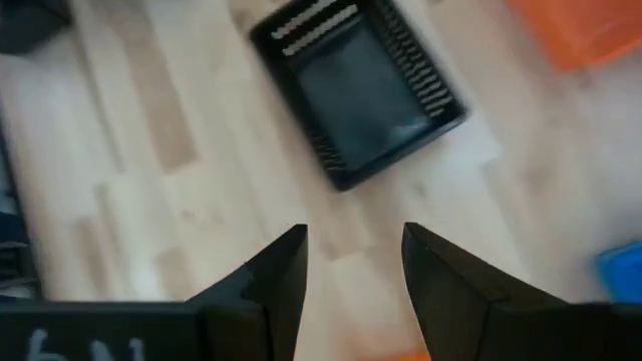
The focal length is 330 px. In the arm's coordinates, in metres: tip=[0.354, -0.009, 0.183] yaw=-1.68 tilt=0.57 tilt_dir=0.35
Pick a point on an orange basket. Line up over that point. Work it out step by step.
Orange basket: at (587, 30)
Spot straight below the gripper: (393, 231)
Error right in the image ≈ 0.162 m
Error up in the image ≈ 0.165 m
Image right, in the arm's axes = (cos(yaw), sin(yaw)) = (cos(-1.68), sin(-1.68)) = (-0.109, -0.994)
Image up, in the arm's axes = (-sin(yaw), cos(yaw)) = (0.994, -0.109)
Move = error right · image right + error up · image up = 0.162 · (-0.109, -0.994) + 0.165 · (0.994, -0.109) = (0.146, -0.179) m
New position = tip + move = (0.354, -0.009) + (0.146, -0.179) = (0.500, -0.188) m
Length of the move = √(0.146² + (-0.179)²) = 0.231 m
Already lined up (within 0.02 m)? 0.231 ≥ 0.02, so no
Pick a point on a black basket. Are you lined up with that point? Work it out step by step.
Black basket: at (373, 101)
Spot straight below the gripper: (393, 231)
Error right in the image ≈ -0.013 m
Error up in the image ≈ 0.118 m
Image right, in the arm's axes = (cos(yaw), sin(yaw)) = (cos(-1.68), sin(-1.68)) = (-0.109, -0.994)
Image up, in the arm's axes = (-sin(yaw), cos(yaw)) = (0.994, -0.109)
Move = error right · image right + error up · image up = -0.013 · (-0.109, -0.994) + 0.118 · (0.994, -0.109) = (0.119, 0.000) m
New position = tip + move = (0.354, -0.009) + (0.119, 0.000) = (0.473, -0.009) m
Length of the move = √(0.119² + 0.000²) = 0.119 m
Lined up (within 0.02 m)? 0.119 ≥ 0.02, so no
